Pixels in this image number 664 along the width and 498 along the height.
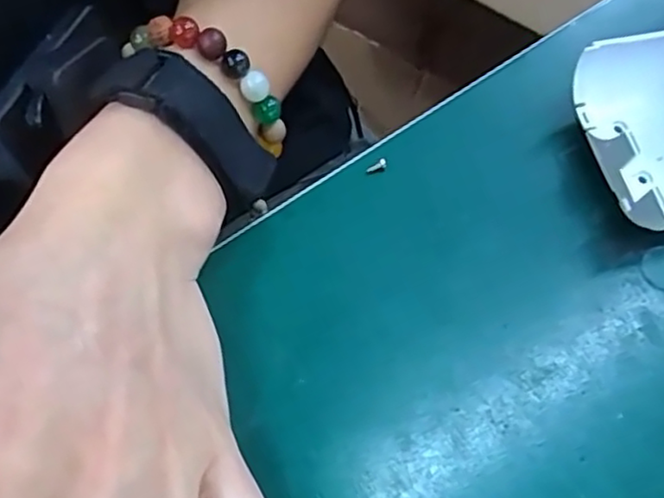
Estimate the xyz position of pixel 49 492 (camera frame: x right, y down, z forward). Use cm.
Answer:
(-6.7, 5.8, 14.9)

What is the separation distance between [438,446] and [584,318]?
66mm

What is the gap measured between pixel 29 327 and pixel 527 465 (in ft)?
0.493

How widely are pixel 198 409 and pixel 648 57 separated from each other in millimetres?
195

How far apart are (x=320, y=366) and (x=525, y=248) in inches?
3.33

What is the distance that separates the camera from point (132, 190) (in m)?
0.195

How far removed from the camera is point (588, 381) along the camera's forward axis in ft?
0.705

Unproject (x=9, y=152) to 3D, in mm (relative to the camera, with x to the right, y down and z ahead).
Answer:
(-107, -31, 214)

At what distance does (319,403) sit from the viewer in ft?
0.693

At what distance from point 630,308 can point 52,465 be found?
184mm

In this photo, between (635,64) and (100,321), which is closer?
(100,321)

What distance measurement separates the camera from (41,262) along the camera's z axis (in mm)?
174

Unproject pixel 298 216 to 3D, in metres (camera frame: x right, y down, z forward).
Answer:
(-0.013, -0.011, 0.235)

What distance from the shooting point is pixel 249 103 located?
9.43 inches

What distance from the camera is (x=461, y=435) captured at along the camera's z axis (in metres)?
0.208

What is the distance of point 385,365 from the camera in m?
0.218

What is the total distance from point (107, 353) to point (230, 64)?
0.364 feet

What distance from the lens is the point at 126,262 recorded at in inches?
7.29

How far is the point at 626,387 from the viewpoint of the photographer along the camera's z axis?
213 millimetres
